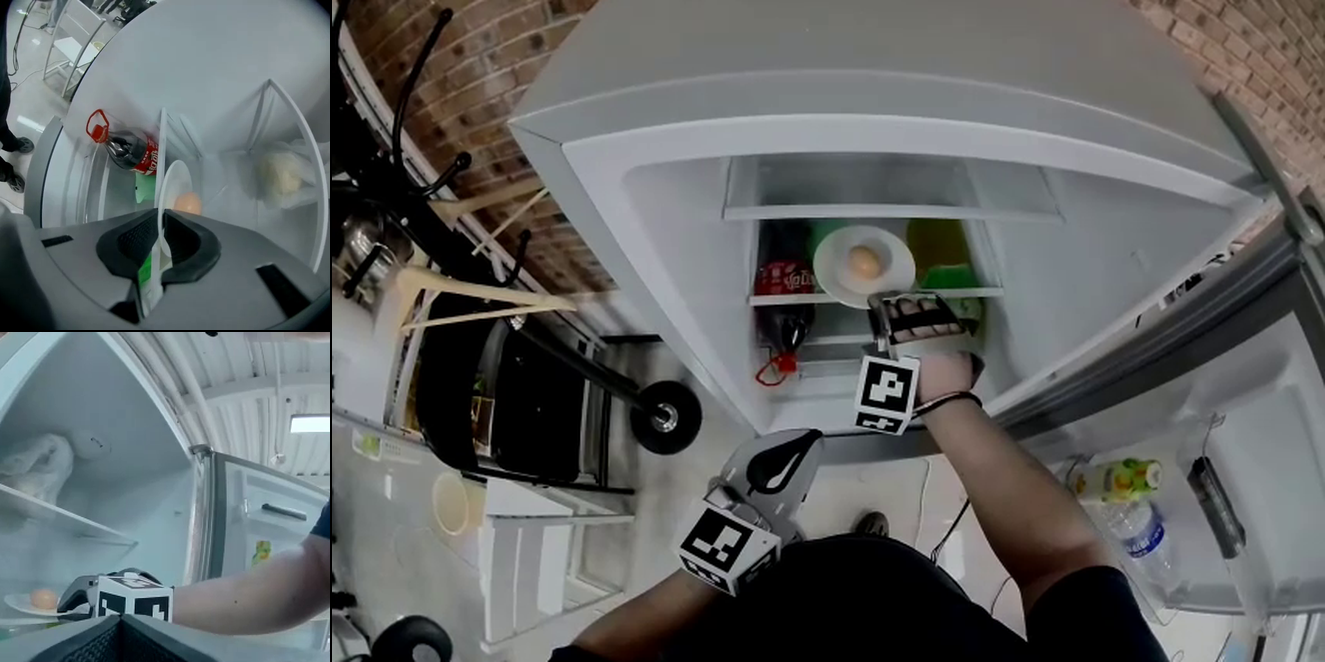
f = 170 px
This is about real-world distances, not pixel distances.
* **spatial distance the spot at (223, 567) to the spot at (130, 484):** 38 cm.
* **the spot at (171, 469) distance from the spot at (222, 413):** 190 cm.
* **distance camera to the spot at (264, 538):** 37 cm.
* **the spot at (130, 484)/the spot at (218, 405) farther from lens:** The spot at (218, 405).
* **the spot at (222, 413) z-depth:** 202 cm.
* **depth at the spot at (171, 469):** 50 cm.
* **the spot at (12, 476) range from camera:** 29 cm.
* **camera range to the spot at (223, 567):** 36 cm.
